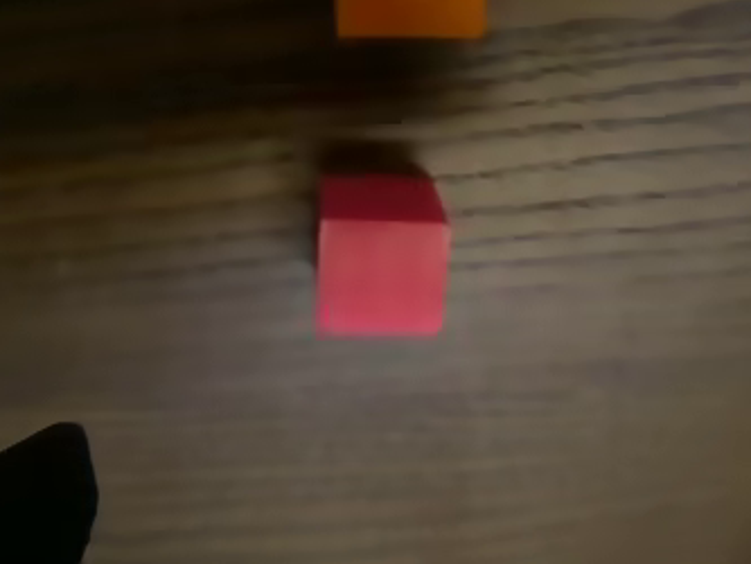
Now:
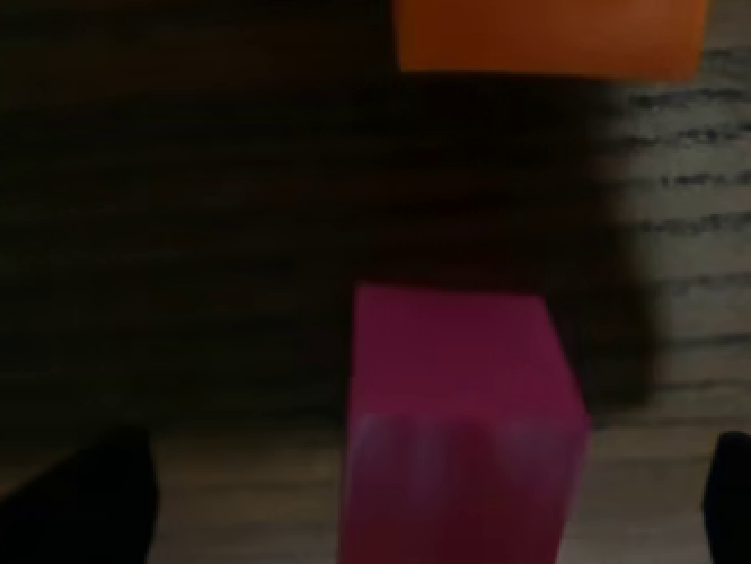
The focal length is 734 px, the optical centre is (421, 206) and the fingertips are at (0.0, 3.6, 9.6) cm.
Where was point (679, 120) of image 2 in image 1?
[504, 67]
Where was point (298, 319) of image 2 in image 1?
[285, 194]
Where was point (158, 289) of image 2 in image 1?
[202, 178]
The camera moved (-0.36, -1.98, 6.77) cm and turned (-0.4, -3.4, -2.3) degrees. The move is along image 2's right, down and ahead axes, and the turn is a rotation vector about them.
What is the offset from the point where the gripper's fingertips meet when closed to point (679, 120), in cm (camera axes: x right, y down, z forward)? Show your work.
Same point in image 1: (504, 67)
Lens distortion: small
Corrected for the turn = (504, 67) rotated by (0.4, 3.4, 2.3) degrees = (554, 65)
Shift in x = 554 - 679 = -125 px
Pixels from centre = 554 - 421 = 133 px
Depth = (focal length * move right - pixels from centre * move ahead) / shift = (734 * (-0.36) - 133 * 6.77) / (-125) = (-264.24 - 900.41) / (-125) = -1164.65 / (-125) = 9.3 cm
Right of the camera = (x - centre x) * depth / focal length = (679 - 421) * 9.3 / 734 = 3.3 cm
Down from the camera = (y - centre y) * depth / focal length = (120 - 206) * 9.3 / 734 = -1.1 cm
From the fingertips = (right, down, depth) - fingertips = (3.3, -1.1, 9.3) - (0.0, 3.6, 9.6) = (3.3, -4.7, -0.3) cm
Between the fingers? no
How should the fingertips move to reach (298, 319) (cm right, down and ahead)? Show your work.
Same point in image 1: (285, 194)
Lens distortion: small
Corrected for the turn = (285, 194) rotated by (0.4, 3.4, 2.3) degrees = (330, 184)
Shift in y = 184 - 319 = -135 px
Pixels from centre = 184 - 206 = -22 px
Depth = (focal length * move down - pixels from centre * move ahead) / shift = (734 * (-1.98) - (-22) * 6.77) / (-135) = (-1453.32 - (-148.94)) / (-135) = -1304.38 / (-135) = 9.7 cm
Right of the camera = (x - centre x) * depth / focal length = (298 - 421) * 9.7 / 734 = -1.6 cm
Down from the camera = (y - centre y) * depth / focal length = (319 - 206) * 9.7 / 734 = 1.5 cm
From the fingertips = (right, down, depth) - fingertips = (-1.6, 1.5, 9.7) - (0.0, 3.6, 9.6) = (-1.6, -2.1, 0.1) cm
Between the fingers? no
